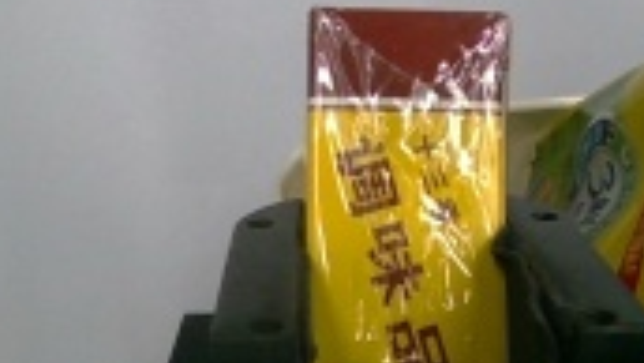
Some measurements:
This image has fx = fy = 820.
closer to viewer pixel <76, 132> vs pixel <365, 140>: Pixel <365, 140>.
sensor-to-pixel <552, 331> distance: 7.8 centimetres.
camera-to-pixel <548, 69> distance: 28.9 centimetres.
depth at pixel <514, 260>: 9.3 centimetres.
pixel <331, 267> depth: 10.0 centimetres.
